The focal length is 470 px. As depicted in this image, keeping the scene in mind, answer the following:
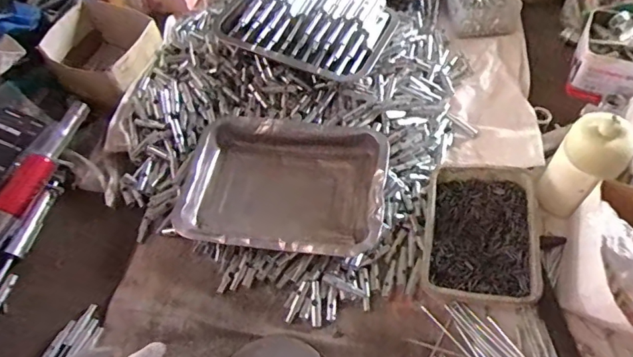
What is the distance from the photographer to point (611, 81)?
666 millimetres

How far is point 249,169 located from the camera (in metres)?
0.636

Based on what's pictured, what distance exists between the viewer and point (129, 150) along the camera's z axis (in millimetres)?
672

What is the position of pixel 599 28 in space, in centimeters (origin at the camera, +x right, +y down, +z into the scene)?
(42.9, -22.8, 70.8)

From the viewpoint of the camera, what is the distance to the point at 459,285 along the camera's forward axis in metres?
0.521

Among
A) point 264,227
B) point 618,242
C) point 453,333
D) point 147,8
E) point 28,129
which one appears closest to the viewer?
point 618,242

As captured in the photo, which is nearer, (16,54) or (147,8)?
(16,54)

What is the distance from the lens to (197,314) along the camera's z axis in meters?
0.552

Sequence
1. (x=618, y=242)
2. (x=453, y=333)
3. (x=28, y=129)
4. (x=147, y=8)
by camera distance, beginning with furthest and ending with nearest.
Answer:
(x=147, y=8), (x=28, y=129), (x=453, y=333), (x=618, y=242)

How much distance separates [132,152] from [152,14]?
1.128 ft

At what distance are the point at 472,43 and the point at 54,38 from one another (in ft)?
2.229

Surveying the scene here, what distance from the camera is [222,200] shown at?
0.611 metres

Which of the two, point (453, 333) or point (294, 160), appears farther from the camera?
point (294, 160)

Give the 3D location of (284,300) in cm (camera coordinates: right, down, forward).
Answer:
(-3.7, 14.4, 55.4)

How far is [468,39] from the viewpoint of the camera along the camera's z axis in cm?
79.1

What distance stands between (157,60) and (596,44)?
2.174 ft

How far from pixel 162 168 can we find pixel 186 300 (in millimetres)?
196

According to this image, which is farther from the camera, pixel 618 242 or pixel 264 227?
pixel 264 227

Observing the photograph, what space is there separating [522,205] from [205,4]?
647 millimetres

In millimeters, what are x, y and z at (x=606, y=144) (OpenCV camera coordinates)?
(307, -36, 494)

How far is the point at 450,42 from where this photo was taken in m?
0.785

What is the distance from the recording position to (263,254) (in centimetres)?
57.5

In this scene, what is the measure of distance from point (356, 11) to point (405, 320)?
1.437ft
